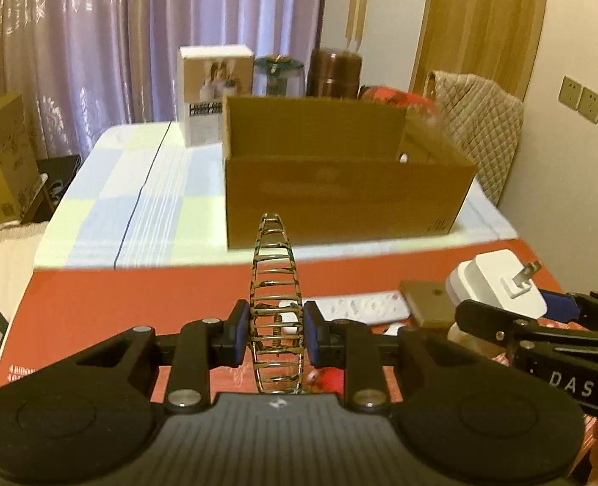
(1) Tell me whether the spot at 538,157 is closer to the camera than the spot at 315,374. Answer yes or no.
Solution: no
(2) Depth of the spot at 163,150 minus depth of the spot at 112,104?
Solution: -0.679 m
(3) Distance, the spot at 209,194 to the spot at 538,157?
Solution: 1.008 m
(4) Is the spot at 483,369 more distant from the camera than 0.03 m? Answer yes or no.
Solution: yes
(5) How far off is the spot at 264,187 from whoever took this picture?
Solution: 0.326 m
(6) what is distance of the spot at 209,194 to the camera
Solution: 0.462 m
